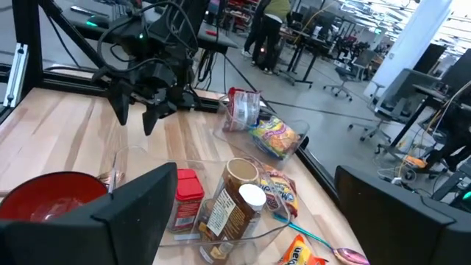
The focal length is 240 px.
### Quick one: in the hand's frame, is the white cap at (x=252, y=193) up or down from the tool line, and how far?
down by 163 millimeters

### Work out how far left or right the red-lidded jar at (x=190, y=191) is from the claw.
left by 81 millimeters

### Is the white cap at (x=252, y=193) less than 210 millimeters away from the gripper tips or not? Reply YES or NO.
NO

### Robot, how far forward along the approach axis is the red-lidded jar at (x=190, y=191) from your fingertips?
218 millimeters

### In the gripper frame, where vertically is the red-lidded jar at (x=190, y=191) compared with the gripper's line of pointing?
down by 158 millimeters

